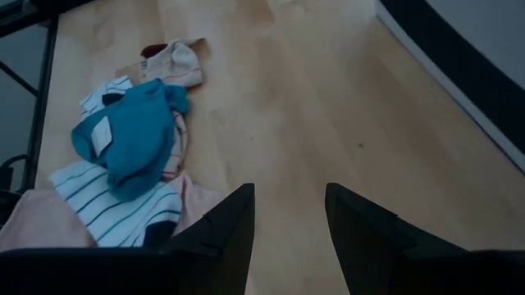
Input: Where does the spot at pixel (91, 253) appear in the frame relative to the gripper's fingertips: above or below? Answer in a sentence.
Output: In the frame, the spot at pixel (91, 253) is below the gripper's fingertips.
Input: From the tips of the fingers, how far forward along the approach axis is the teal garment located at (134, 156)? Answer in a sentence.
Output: In the gripper's forward direction, the gap from the tips to the teal garment located at (134, 156) measures 15.6 cm.
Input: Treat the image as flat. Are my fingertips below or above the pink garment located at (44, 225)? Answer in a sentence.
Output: In the image, the fingertips are above the pink garment located at (44, 225).
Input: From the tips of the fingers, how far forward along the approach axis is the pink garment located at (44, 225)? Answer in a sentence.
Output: In the gripper's forward direction, the gap from the tips to the pink garment located at (44, 225) measures 15.5 cm.
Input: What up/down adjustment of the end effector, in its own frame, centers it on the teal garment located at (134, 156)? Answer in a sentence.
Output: The up/down offset of the teal garment located at (134, 156) from the tool axis, in the end effector's frame, is 4.7 cm down.
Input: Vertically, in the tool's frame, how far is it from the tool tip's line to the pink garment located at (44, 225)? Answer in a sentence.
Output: From the hand camera's perspective, the pink garment located at (44, 225) is offset from the gripper centerline by 13.1 cm down.
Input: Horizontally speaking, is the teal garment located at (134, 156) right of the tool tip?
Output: no
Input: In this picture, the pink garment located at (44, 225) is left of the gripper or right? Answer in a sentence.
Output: To center on the pink garment located at (44, 225), the arm must translate left.
